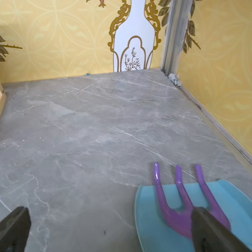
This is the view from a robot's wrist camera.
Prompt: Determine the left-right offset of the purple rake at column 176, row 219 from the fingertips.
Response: Right: 3.0 inches

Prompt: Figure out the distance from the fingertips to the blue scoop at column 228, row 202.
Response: 7.8 inches

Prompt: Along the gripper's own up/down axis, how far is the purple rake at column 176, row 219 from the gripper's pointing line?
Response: Down: 3.8 inches

